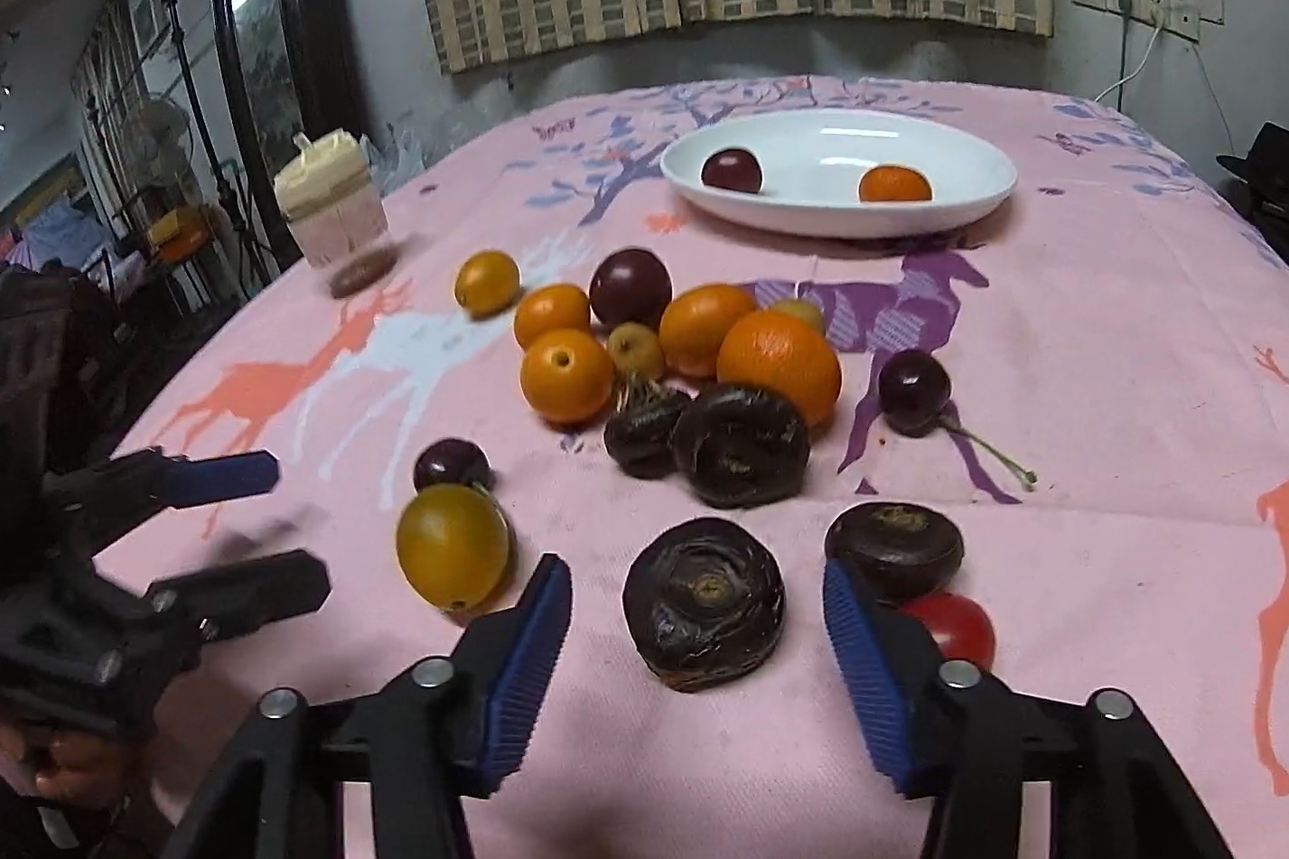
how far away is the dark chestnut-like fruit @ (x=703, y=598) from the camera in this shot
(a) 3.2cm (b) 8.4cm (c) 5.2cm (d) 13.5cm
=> d
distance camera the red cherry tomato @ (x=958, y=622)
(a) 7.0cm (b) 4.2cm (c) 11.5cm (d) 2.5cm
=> c
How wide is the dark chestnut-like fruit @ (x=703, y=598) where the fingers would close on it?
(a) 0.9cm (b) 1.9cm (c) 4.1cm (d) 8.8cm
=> c
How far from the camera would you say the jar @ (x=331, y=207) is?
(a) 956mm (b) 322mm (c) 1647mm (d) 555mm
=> b
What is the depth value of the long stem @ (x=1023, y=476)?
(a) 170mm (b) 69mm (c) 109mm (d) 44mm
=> a
